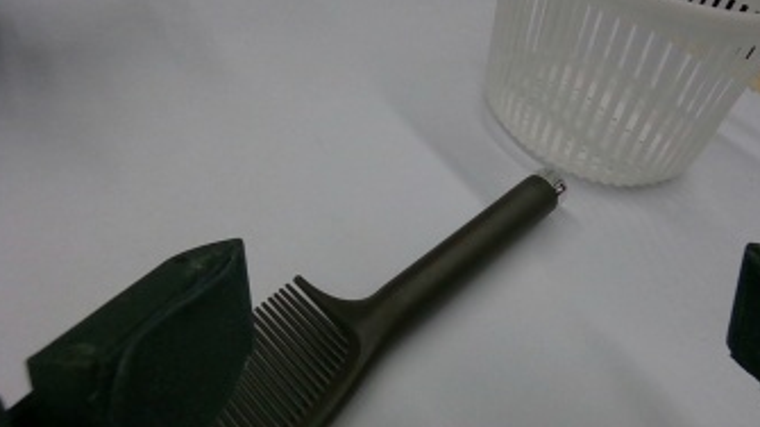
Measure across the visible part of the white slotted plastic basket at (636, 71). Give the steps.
True size: about 12.8 cm
Edge pixels: (486, 70), (758, 70)
Size in pixels = 758 - 486 = 272 px
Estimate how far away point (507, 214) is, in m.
0.200
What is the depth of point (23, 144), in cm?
22.1
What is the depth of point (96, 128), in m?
0.235
